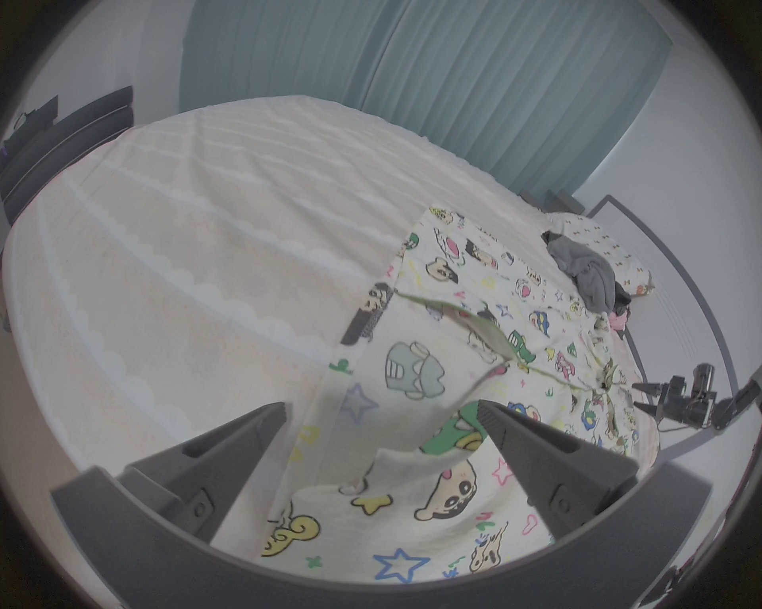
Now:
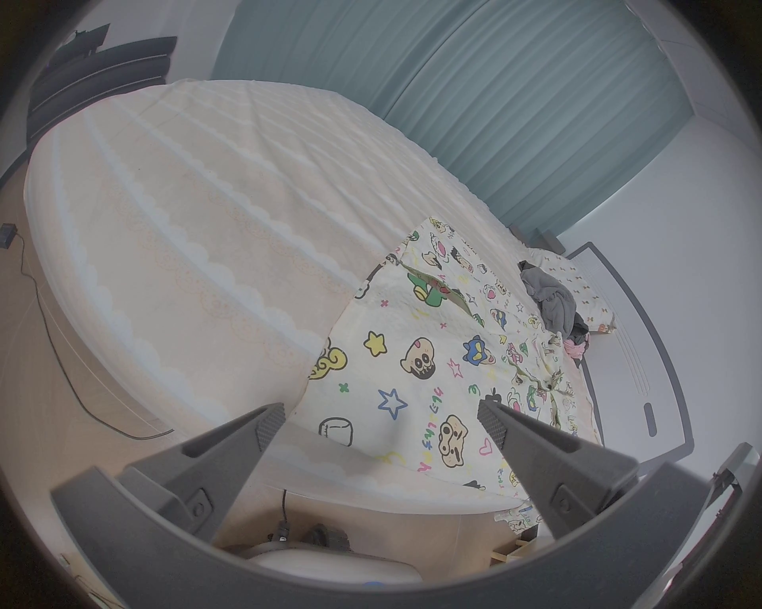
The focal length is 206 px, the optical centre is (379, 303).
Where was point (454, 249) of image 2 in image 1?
[468, 242]
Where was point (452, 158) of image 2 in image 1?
[444, 133]
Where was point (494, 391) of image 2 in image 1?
hidden
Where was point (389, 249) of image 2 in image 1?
[377, 273]
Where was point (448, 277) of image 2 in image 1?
[468, 290]
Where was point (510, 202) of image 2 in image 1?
[517, 166]
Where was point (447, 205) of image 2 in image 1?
[449, 185]
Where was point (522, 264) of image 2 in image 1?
[546, 235]
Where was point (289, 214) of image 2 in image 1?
[221, 266]
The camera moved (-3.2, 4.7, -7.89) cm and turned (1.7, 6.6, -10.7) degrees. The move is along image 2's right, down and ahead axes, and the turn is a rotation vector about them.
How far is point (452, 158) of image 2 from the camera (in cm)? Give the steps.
Same point in image 1: (444, 133)
Lens distortion: too large to triangulate
Depth ~ 122.9 cm
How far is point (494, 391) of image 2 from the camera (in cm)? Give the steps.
Same point in image 1: hidden, so can't triangulate
Depth ~ 23.3 cm
